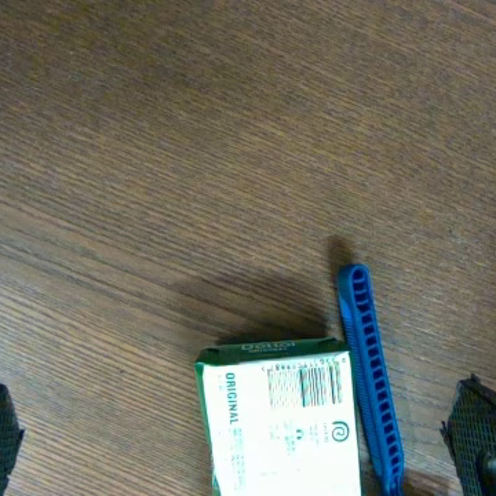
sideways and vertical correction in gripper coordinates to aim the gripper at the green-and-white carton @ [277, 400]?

right 1.5 cm, down 4.3 cm

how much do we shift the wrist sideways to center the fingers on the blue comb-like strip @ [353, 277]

right 4.6 cm

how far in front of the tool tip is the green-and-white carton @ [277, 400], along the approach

4.5 cm

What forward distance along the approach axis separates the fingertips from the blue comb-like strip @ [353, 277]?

8.2 cm

